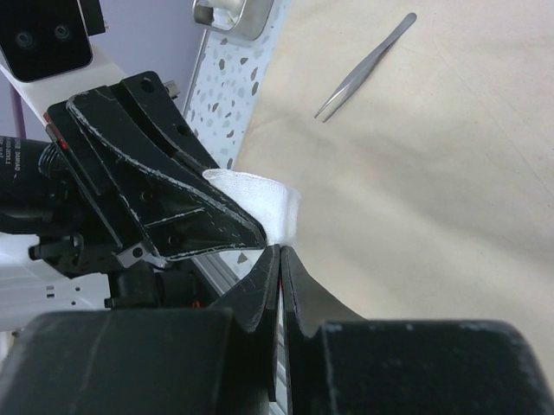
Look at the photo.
Check: the surface at (350, 290) nearer than 20 centimeters to camera?
No.
Check: the surface at (191, 274) nearer than 100 centimeters to camera?
Yes.
Check: the surface at (401, 293) nearer than 16 centimeters to camera?
No.
Check: the surface at (49, 162) nearer than 9 centimeters to camera?
No.
